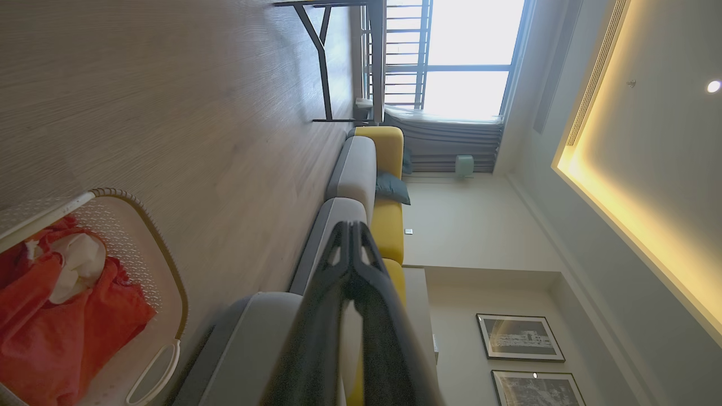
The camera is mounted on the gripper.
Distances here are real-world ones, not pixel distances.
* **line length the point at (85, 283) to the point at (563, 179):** 331 cm
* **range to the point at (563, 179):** 265 cm
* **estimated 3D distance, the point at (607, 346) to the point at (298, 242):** 232 cm
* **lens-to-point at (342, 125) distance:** 272 cm
